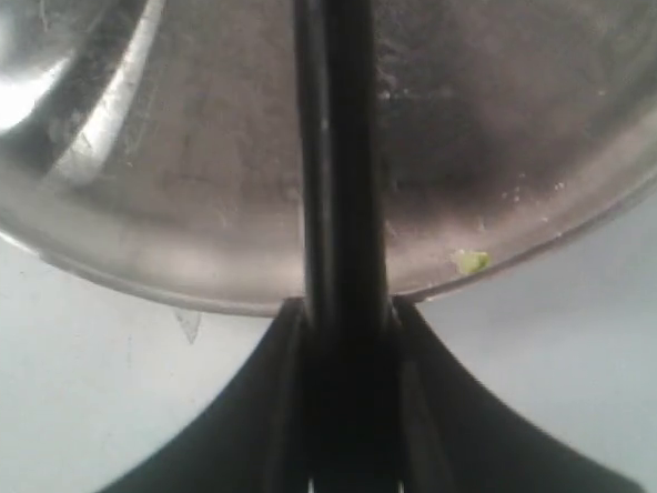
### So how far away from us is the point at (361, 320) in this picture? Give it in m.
0.096 meters

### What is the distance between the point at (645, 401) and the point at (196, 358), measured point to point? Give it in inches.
5.3 inches

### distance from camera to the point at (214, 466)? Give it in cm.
7.2 centimeters

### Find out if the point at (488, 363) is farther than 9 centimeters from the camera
Yep

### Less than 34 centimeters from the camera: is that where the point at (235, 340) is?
Yep

